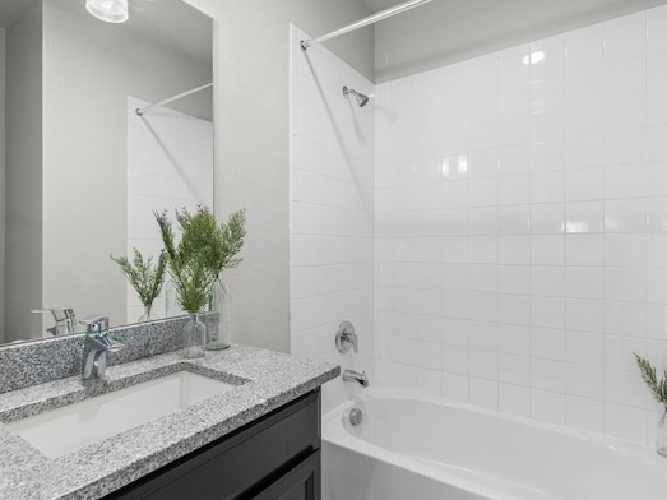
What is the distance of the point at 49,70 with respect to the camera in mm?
1085

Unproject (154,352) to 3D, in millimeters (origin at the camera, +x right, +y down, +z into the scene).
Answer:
(-561, 324, 1287)

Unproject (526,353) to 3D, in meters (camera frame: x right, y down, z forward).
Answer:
(1.00, 0.54, 2.01)

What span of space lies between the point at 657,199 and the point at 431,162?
1090 mm

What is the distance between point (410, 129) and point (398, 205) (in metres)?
0.46

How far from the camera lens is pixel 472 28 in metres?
2.15

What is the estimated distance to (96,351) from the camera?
1031mm

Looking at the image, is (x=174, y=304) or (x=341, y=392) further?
(x=341, y=392)

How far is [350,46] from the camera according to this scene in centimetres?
228

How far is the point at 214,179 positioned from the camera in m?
1.51

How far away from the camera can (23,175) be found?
3.39 ft

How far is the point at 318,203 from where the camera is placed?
205 cm

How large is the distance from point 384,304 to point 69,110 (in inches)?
73.7

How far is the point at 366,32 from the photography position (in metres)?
2.43

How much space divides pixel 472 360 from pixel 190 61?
1.95 metres

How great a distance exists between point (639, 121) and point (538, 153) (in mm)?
425

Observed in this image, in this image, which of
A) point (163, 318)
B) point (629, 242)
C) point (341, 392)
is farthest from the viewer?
point (341, 392)

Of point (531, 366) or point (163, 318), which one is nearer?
point (163, 318)

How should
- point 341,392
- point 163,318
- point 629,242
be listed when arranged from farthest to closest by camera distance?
1. point 341,392
2. point 629,242
3. point 163,318

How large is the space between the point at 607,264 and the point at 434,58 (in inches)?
57.3

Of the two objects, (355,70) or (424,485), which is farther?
(355,70)

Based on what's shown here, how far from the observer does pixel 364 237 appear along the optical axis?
7.94 ft

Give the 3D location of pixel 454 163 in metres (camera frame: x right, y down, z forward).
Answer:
(0.69, -0.49, 2.22)
